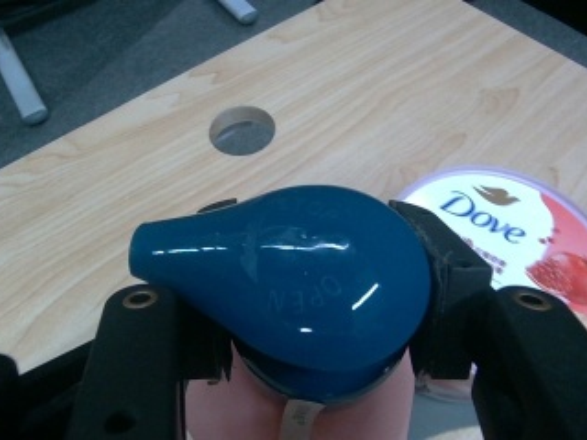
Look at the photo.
[request] camera-to-surface at column 417, row 24 minus camera-to-surface at column 235, row 286?
a. 28.3 cm
b. 3.4 cm
c. 14.0 cm
d. 6.9 cm
[reply] a
[request] Please estimate how far the surface at column 235, row 286 lies from the surface at column 21, row 407.
a. 41.1 cm
b. 3.9 cm
c. 8.5 cm
d. 18.7 cm
[reply] b
[request] How far off is the surface at column 206, row 332 from whoever took this picture?
a. 5.5 cm
b. 3.7 cm
c. 12.4 cm
d. 8.3 cm
[reply] d
[request] Could you estimate how far the surface at column 501, row 365 is from the camera?
a. 6.8 cm
b. 1.6 cm
c. 2.6 cm
d. 4.2 cm
[reply] a
[request] Could you estimate how far the surface at column 37, row 59 is from the camera?
a. 204.8 cm
b. 130.6 cm
[reply] b
